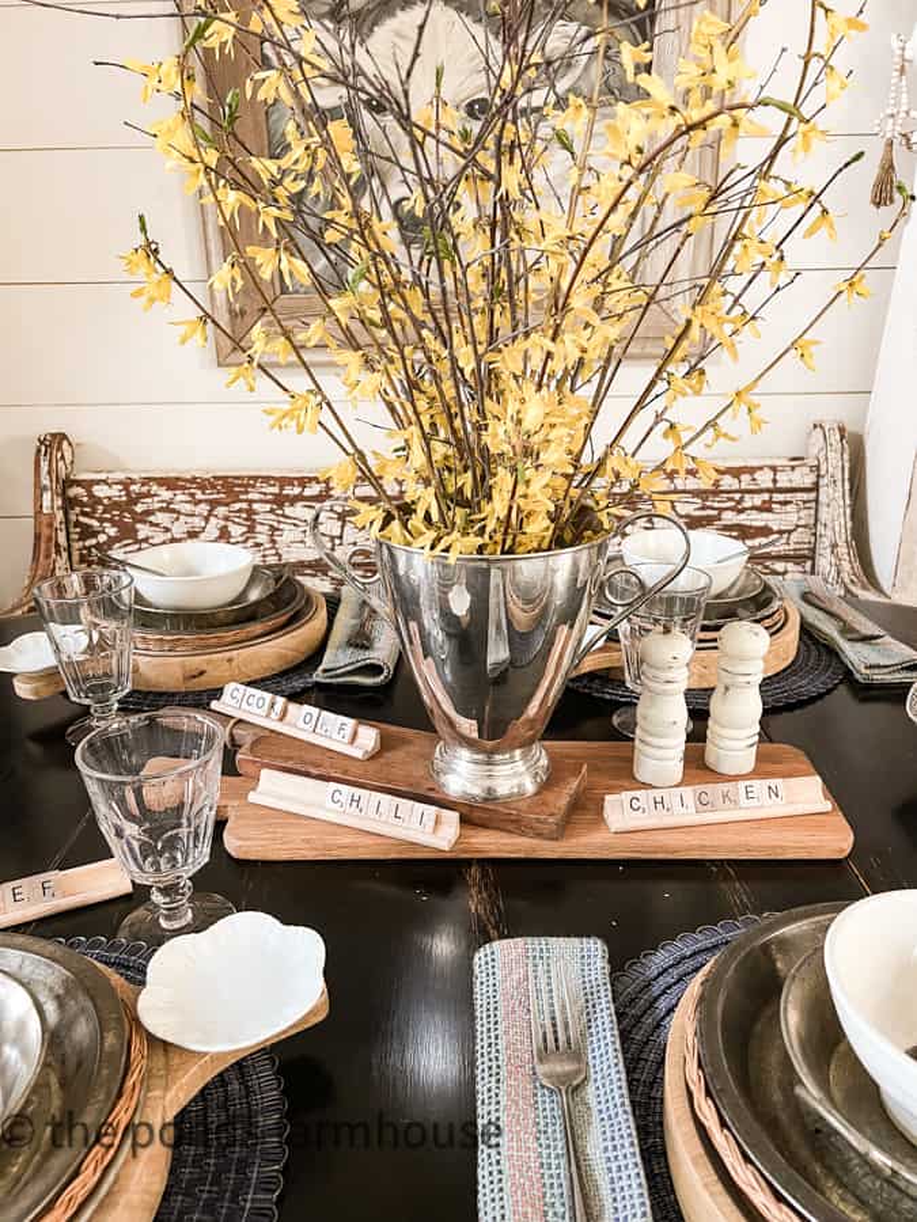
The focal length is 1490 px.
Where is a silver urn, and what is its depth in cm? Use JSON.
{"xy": [495, 645], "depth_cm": 128.8}
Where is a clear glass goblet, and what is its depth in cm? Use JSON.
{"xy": [158, 812], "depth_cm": 119.0}
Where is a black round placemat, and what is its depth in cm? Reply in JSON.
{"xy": [775, 689], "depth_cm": 160.8}
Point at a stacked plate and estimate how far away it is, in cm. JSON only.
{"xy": [732, 607], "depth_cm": 169.2}
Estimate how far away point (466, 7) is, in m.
2.226
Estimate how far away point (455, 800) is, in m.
1.348
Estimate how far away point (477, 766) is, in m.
1.365
